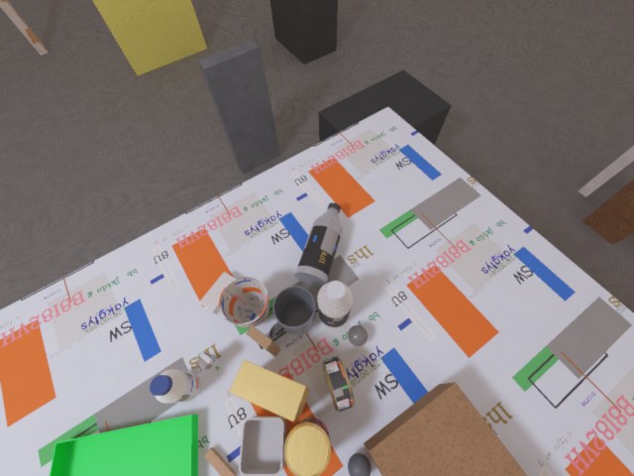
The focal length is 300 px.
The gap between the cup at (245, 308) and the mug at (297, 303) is 1.0 centimeters.
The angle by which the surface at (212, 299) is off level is 1°.
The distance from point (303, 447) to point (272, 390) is 8.6 centimeters.
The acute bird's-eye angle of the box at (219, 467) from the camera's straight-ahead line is 49°.
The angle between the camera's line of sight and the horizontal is 62°.
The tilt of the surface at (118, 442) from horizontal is 0°.
